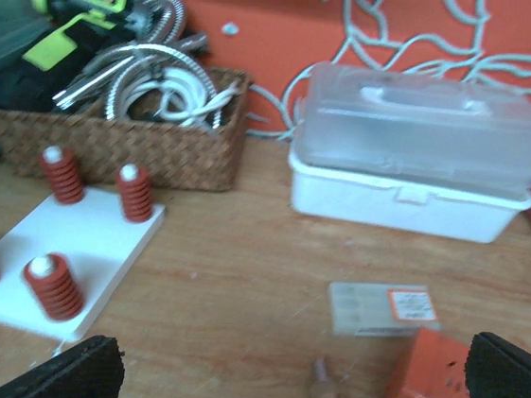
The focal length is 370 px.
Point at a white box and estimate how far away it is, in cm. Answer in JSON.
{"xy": [454, 212], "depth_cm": 40.5}
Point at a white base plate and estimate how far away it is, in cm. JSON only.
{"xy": [90, 232], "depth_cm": 36.3}
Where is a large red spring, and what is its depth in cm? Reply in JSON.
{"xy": [48, 276], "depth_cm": 26.1}
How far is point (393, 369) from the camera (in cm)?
31.4
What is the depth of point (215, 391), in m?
0.283
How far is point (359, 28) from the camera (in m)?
0.468
